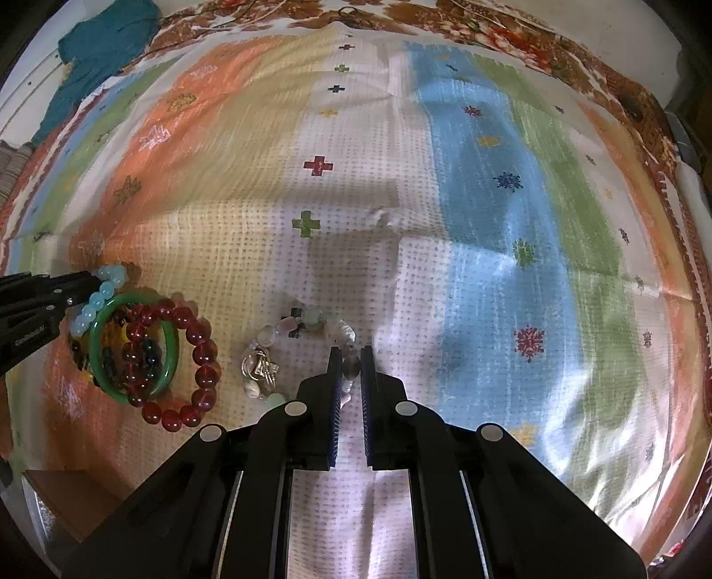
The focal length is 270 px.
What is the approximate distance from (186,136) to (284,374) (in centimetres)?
23.8

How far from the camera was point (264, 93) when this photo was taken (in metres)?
0.215

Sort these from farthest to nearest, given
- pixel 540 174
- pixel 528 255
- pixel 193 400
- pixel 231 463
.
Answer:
pixel 540 174 → pixel 528 255 → pixel 193 400 → pixel 231 463

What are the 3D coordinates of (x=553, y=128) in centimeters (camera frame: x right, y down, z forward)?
(25.4, -21.0, 23.4)

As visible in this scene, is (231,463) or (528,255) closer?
(231,463)

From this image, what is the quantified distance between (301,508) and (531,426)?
14.0 centimetres

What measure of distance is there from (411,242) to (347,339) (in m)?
0.063

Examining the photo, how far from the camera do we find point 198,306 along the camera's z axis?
0.479 ft

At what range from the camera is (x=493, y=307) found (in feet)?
0.486

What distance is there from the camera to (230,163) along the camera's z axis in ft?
0.585

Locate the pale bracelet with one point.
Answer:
(307, 343)

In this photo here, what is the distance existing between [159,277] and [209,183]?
7.6 centimetres

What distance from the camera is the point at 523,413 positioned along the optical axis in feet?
0.427

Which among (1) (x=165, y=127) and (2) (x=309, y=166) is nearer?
(2) (x=309, y=166)

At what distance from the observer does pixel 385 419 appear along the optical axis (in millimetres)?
78

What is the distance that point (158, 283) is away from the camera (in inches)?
5.90

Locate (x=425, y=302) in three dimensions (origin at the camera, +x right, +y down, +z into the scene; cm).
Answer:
(3.8, 0.6, 14.4)

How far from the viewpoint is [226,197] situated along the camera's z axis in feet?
0.522
